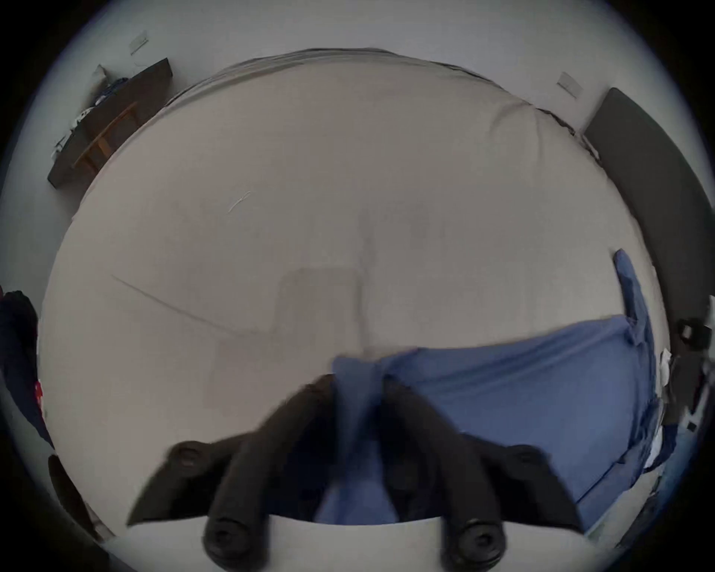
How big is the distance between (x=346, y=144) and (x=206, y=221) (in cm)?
16.1

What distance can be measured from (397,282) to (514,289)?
0.338 ft

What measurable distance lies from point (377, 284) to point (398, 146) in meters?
0.168

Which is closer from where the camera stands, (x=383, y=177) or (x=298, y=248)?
(x=298, y=248)

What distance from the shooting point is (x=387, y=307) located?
5.26 inches

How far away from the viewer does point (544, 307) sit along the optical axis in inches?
5.52

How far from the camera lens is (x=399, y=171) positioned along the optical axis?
7.13 inches

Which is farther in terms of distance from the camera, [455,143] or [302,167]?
[455,143]

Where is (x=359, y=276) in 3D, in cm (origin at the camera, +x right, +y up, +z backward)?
(0.1, 0.7, -14.0)

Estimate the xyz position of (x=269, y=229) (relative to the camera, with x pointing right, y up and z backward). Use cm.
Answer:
(-6.8, 4.4, -15.0)

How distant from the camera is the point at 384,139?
0.202 m

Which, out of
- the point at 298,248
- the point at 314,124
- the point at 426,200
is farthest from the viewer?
the point at 314,124

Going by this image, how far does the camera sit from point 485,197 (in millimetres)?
179

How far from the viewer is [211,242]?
145 mm

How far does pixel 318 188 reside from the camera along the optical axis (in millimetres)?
167

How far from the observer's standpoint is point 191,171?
7.03 inches

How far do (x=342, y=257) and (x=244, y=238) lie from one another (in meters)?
0.079

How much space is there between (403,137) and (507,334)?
0.233 meters

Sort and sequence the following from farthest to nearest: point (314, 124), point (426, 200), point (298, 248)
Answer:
point (314, 124) → point (426, 200) → point (298, 248)

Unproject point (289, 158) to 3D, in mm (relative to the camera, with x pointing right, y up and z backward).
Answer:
(-70, 130, -182)

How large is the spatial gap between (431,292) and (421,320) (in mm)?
21

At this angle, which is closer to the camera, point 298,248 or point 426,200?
point 298,248

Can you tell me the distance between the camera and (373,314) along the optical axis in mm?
133
